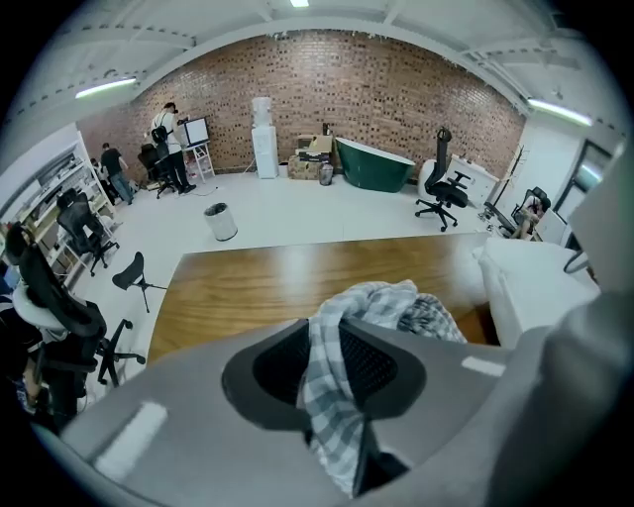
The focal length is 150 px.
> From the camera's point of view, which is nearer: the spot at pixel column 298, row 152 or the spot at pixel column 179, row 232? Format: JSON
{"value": "spot at pixel column 179, row 232"}
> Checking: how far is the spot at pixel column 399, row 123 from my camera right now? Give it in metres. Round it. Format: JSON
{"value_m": 1.9}
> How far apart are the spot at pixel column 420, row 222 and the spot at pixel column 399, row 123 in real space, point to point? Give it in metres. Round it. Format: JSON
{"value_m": 1.7}
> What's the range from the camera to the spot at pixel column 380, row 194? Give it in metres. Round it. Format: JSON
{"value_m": 2.1}
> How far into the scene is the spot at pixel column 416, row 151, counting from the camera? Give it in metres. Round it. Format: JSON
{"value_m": 2.2}
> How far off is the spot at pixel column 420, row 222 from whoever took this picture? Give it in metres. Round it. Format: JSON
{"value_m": 1.7}
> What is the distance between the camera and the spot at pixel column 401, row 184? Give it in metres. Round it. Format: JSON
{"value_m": 2.1}
